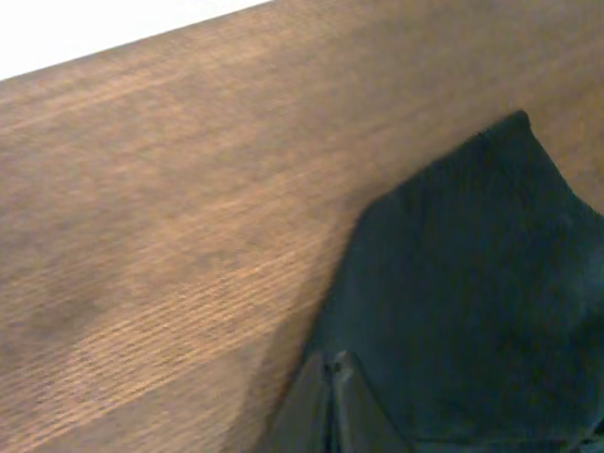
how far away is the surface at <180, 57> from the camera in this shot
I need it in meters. It's about 0.200 meters away.
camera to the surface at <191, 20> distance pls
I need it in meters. I'd estimate 0.204 meters.
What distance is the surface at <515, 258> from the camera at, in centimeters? 18.8 centimeters.
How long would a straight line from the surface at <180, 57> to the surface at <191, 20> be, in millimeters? It comes to 21 millimeters.
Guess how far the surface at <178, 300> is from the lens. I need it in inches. That's 6.9 inches.
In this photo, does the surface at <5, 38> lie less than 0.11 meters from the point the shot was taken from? No
